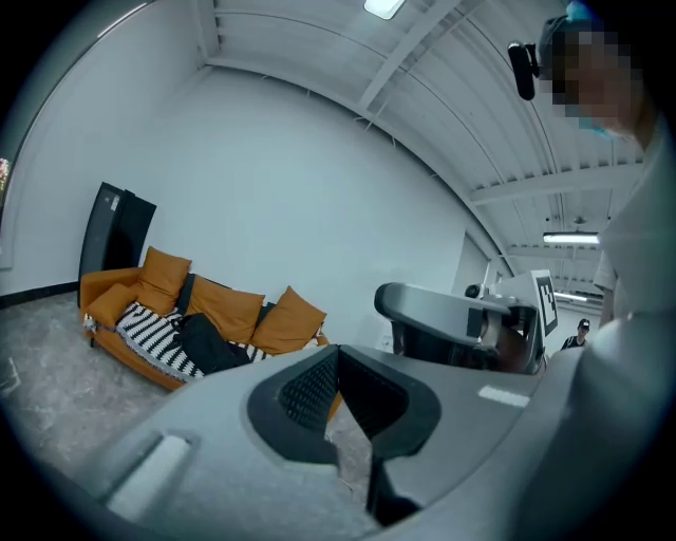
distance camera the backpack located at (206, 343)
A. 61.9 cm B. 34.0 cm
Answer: A
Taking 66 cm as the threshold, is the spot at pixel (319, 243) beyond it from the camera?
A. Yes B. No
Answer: A
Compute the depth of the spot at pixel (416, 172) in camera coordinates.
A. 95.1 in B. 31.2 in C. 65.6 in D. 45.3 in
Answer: C
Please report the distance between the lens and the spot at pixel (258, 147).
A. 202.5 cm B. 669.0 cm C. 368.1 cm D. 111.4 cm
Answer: D
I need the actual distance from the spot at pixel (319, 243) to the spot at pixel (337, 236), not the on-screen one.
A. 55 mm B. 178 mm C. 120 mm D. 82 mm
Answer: B
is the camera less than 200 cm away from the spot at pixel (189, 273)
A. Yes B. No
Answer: A
